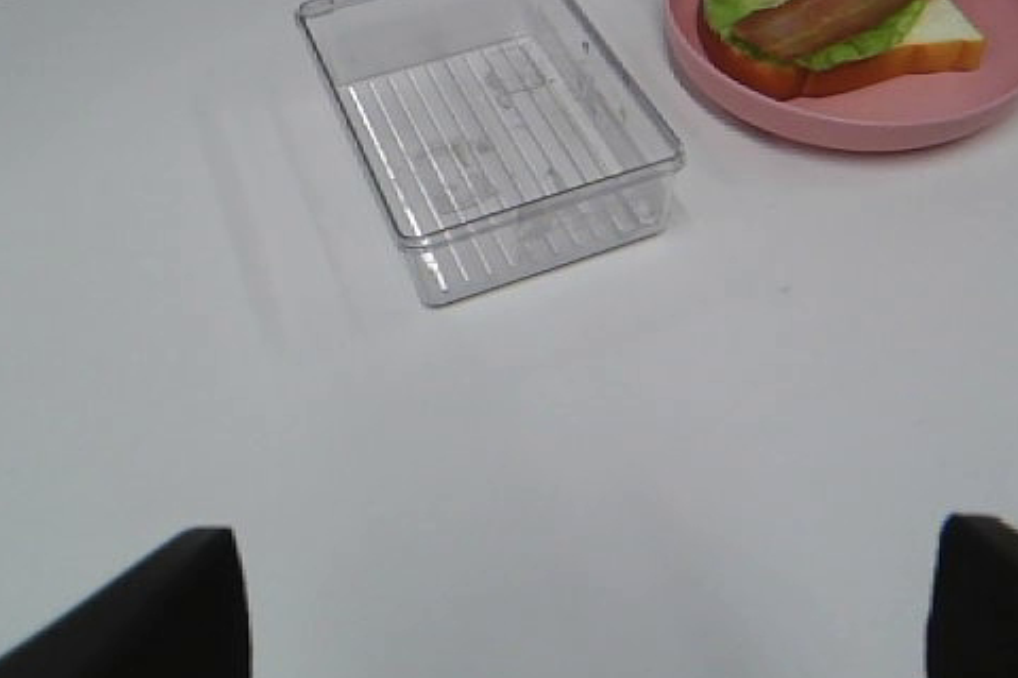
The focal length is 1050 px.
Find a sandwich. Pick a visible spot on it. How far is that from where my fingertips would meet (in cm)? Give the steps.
Where the fingertips would meet: pixel (584, 594), depth ≈ 12.1 cm
Sandwich: pixel (804, 15), depth ≈ 55.3 cm
Ahead = object depth − fingertip depth = 55.3 − 12.1 = 43.2 cm
Right of the fingertips ≈ 11.5 cm
Down from the fingertips ≈ -19.1 cm
Straight-line distance = √(ahead² + right² + down²) = √(43.2² + 11.5² + (-19.1)²) = 48.6 cm
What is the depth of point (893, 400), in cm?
43.5
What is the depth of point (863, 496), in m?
0.406
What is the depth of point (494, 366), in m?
0.449
